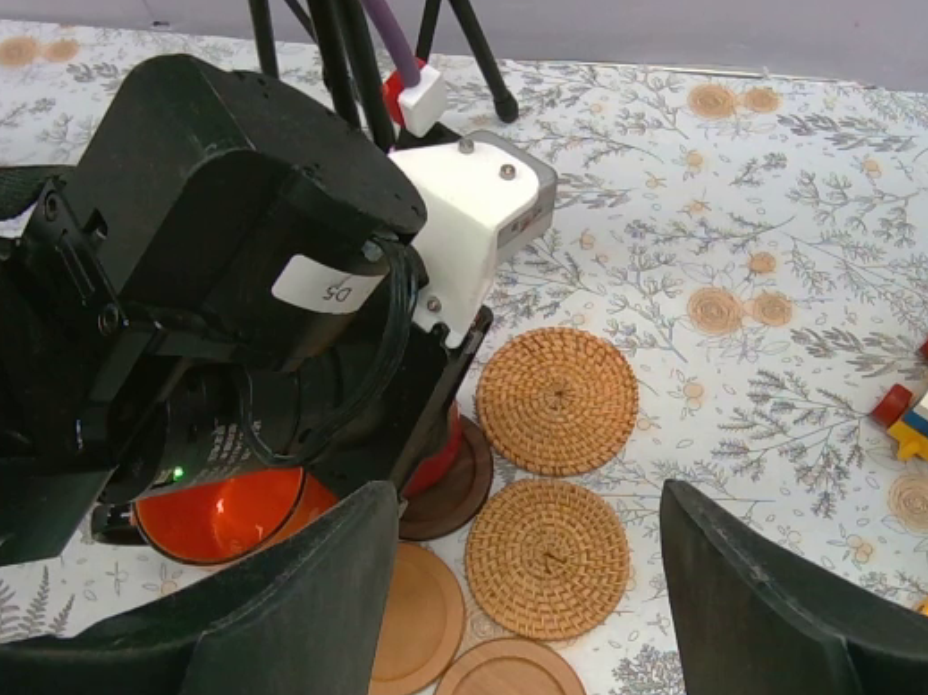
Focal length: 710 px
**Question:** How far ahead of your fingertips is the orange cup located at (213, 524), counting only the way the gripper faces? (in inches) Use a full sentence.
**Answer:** Depth-wise, along the approach, the orange cup located at (213, 524) lies in front of the fingers by 4.5 in.

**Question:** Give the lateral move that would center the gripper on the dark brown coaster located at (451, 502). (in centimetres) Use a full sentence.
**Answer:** The TCP must translate sideways to align with the dark brown coaster located at (451, 502), by 5.0 cm left.

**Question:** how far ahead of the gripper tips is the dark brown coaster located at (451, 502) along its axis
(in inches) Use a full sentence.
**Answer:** Only counting the approach direction, the dark brown coaster located at (451, 502) is forward of the fingertip plane by 6.1 in.

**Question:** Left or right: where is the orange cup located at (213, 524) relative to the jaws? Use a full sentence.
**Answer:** The orange cup located at (213, 524) is positioned to the gripper's left.

